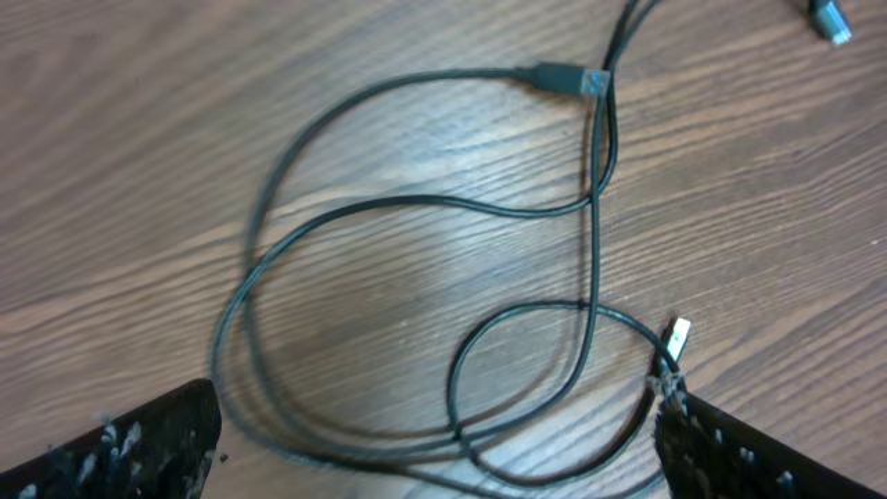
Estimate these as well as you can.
What lateral offset separates the silver-tipped plug located at (826, 22) from the gripper's fingertips?
22.0 cm to the right.
